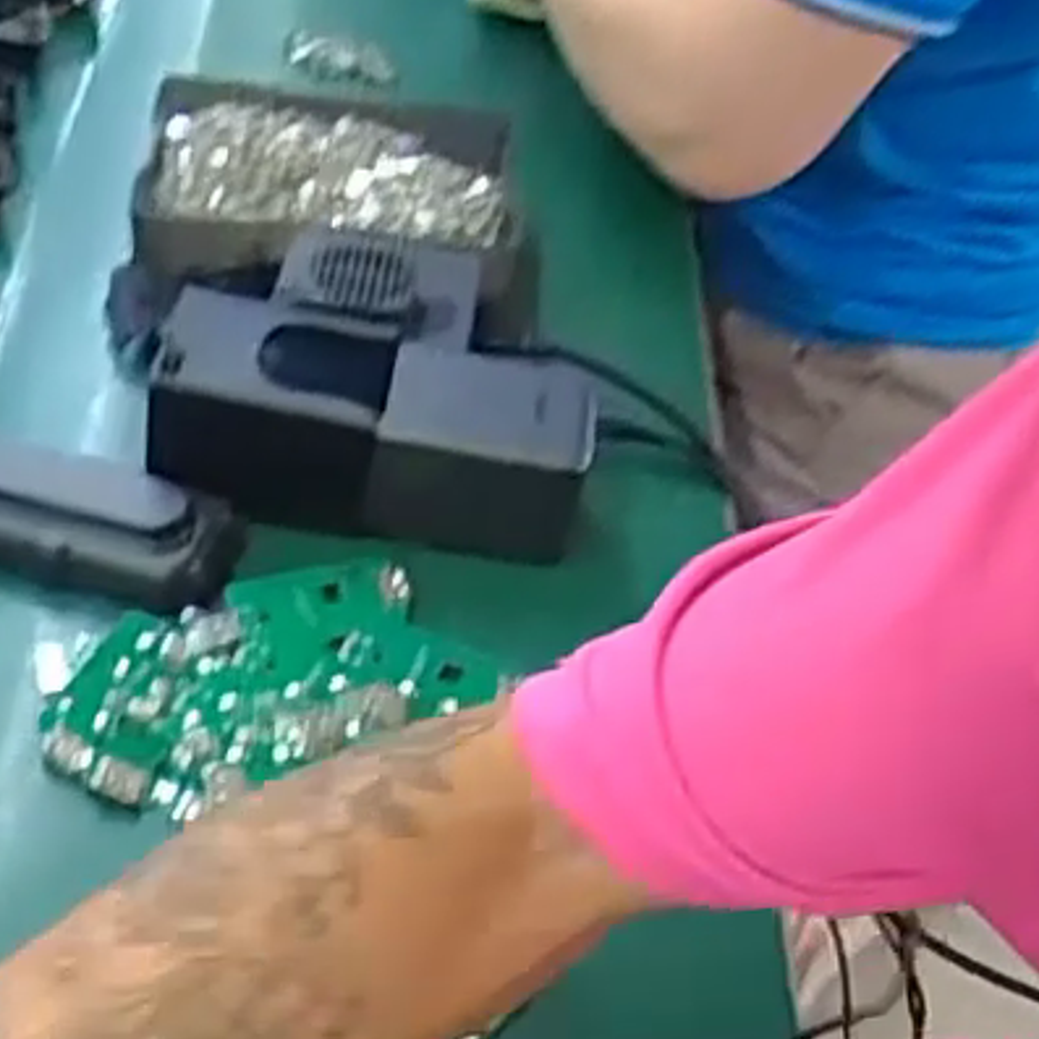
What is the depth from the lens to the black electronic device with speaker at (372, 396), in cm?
57.5
